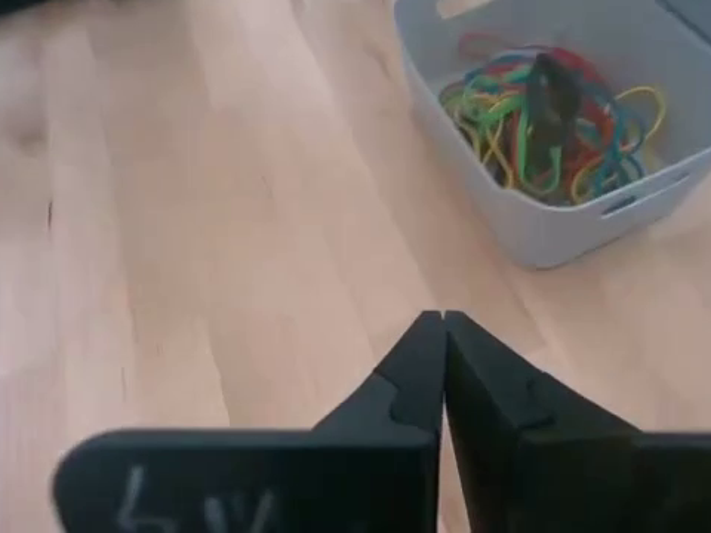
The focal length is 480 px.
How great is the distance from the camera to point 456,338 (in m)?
0.090

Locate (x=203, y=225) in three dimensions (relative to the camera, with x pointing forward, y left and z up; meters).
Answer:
(0.357, 0.109, 0.030)

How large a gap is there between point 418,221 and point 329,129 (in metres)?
0.113

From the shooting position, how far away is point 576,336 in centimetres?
27.1

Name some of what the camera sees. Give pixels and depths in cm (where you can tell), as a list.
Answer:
- bin (579, 222): 23.4 cm
- single dark band (550, 92)

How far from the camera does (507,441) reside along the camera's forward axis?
0.209 ft

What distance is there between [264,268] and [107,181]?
164 millimetres

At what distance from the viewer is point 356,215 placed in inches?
13.32

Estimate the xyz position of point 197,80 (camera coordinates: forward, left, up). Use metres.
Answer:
(0.433, 0.138, 0.164)

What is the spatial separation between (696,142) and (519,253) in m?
0.125

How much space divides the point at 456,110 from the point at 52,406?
32.3 cm

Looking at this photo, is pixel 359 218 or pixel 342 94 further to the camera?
pixel 342 94

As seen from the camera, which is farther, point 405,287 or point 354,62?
point 354,62

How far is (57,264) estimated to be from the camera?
0.364 meters

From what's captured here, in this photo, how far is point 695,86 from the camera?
25.7cm

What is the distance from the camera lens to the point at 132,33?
0.481 meters

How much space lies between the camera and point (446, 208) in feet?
1.074

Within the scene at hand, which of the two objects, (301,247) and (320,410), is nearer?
(320,410)
